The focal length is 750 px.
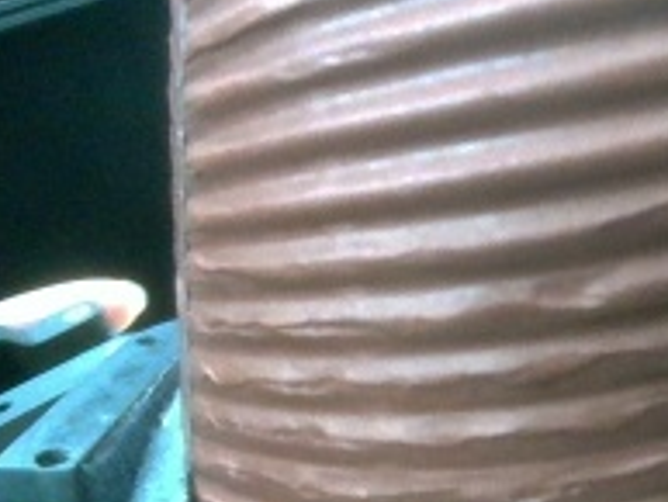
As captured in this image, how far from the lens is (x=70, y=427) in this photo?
0.073 metres

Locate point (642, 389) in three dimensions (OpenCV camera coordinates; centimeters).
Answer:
(2.2, 1.0, 5.2)

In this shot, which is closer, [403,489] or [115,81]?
[403,489]

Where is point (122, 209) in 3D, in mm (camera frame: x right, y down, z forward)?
(-334, -64, 1280)

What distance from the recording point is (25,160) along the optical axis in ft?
3.929

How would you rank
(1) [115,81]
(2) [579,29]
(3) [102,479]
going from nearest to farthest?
(2) [579,29], (3) [102,479], (1) [115,81]

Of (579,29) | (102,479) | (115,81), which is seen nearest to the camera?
(579,29)

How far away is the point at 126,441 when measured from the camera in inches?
2.92

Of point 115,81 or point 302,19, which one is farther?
point 115,81

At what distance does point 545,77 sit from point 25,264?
4.048 feet

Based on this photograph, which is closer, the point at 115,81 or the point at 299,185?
the point at 299,185

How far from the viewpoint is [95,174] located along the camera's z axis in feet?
4.124

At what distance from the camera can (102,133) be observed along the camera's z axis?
1.265m

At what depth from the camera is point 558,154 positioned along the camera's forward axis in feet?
0.159

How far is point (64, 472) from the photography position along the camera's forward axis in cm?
6.5

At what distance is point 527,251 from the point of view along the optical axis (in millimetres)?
50

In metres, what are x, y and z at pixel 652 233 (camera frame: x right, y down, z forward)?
(0.022, -0.001, 0.049)

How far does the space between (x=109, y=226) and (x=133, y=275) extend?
0.085 m

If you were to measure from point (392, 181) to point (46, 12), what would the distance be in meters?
1.291

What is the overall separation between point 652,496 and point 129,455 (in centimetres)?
4.8

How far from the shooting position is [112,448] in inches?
2.80
